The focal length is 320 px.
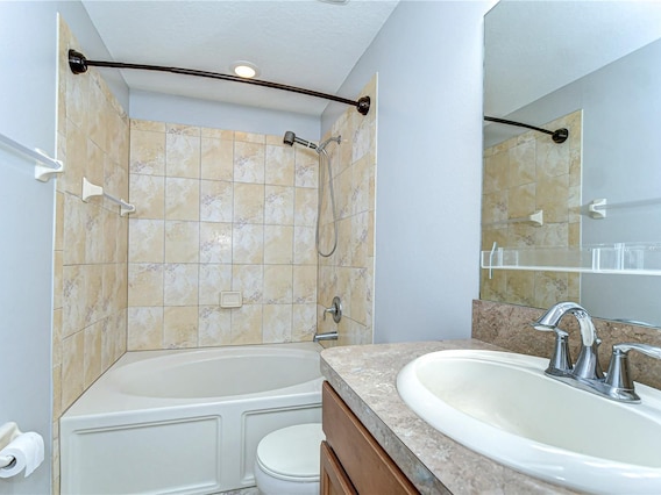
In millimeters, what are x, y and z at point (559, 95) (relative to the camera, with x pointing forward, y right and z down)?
(844, 572, -382)

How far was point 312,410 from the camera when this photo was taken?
1.66 m

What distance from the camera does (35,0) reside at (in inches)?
41.5

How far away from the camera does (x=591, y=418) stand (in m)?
0.57

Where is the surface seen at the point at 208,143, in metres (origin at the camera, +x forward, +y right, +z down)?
(2.35, -0.91, -0.77)

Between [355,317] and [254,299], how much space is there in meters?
0.95

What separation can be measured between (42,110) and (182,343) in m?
1.68

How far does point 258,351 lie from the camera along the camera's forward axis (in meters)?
2.33

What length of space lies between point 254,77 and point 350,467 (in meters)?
2.17

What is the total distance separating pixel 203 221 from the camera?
234 centimetres

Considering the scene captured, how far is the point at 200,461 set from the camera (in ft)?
4.86

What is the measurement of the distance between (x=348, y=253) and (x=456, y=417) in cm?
152

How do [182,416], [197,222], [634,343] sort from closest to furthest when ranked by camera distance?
[634,343]
[182,416]
[197,222]

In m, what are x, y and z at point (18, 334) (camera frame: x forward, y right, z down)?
(0.98, -1.00, 0.28)

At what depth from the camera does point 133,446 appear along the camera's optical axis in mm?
1384

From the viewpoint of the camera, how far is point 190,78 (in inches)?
80.3

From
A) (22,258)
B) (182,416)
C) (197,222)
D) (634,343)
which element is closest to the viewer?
(634,343)

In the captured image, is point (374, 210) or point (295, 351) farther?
point (295, 351)

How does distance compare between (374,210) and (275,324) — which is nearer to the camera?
(374,210)

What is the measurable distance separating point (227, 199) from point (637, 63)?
2208 mm

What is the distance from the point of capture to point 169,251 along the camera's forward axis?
2265 millimetres

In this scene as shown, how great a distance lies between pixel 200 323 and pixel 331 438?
186cm

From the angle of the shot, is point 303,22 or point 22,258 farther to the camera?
point 303,22
